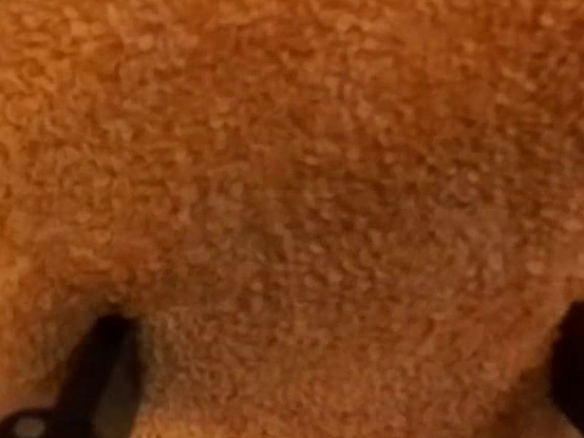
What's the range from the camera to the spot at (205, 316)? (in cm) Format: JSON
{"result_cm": 14.6}
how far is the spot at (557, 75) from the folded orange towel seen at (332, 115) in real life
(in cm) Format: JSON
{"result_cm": 3.8}
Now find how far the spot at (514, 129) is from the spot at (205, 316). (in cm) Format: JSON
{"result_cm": 6.5}
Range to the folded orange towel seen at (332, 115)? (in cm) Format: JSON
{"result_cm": 13.5}
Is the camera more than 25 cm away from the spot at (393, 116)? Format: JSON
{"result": false}
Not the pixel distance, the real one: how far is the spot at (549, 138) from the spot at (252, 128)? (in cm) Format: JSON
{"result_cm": 5.1}
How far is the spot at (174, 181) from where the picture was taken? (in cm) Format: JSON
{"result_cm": 13.7}
